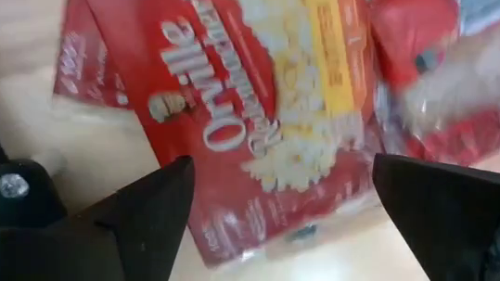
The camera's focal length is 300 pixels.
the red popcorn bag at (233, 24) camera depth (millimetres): 124
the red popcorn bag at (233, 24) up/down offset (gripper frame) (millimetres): up: 49
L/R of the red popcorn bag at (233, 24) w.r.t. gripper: left
